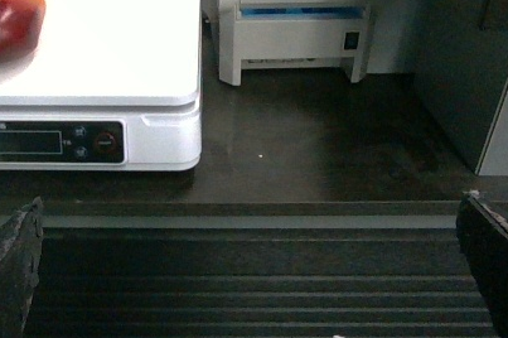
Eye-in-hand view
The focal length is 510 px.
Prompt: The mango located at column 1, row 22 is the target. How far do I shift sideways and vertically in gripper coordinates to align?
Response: Left by 17.4 centimeters, down by 8.2 centimeters

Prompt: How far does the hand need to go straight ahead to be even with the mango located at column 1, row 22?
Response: 31.5 centimeters

